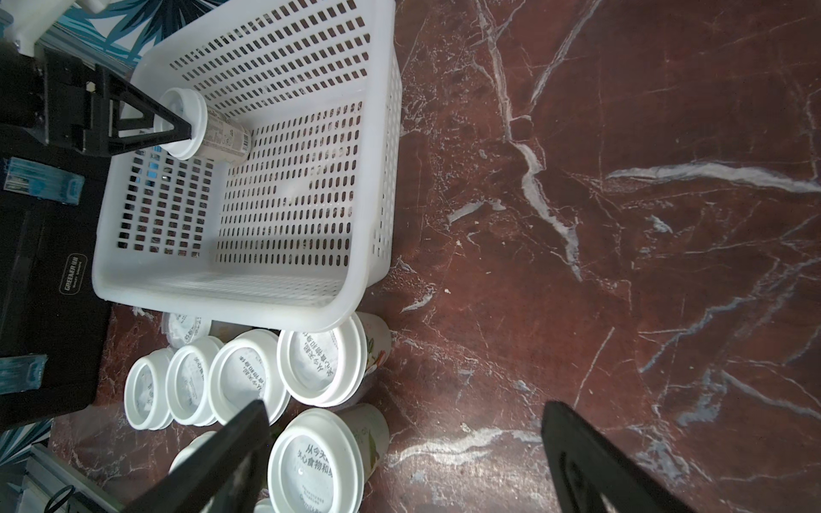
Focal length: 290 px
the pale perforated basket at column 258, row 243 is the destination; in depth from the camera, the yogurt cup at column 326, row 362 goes farther
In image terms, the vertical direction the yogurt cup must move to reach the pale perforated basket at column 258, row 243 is up.
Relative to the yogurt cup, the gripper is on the right.
